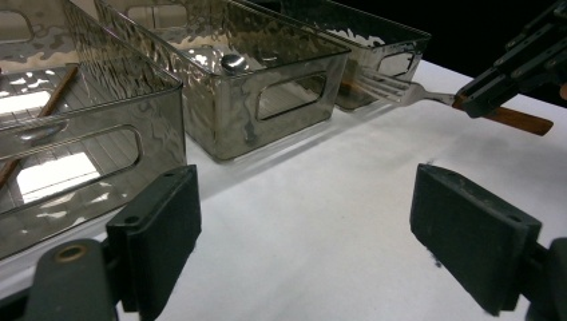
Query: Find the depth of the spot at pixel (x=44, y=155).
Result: 22.0 cm
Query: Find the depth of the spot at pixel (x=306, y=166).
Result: 25.5 cm
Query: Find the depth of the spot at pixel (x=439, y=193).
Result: 8.7 cm
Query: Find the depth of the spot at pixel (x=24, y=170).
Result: 20.7 cm
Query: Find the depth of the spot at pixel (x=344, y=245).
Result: 19.4 cm
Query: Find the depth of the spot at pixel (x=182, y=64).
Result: 22.1 cm
